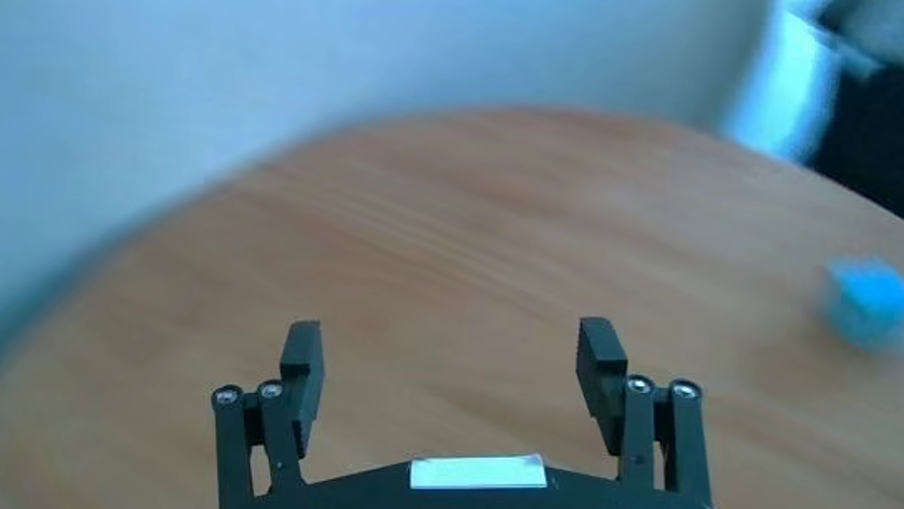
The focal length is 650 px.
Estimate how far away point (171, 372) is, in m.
0.375
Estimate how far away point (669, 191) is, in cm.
46.3
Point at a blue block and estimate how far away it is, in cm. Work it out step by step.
Location: (873, 300)
Endpoints: (841, 337), (896, 271)
Span in the image = √((896 − 841)² + (337 − 271)²) = 86 px
Physical span ≈ 4.6 cm
Depth = focal length × physical span ÷ span in the image = 650 × 4.6 ÷ 86 = 34.8 cm
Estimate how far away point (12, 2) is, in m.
0.374
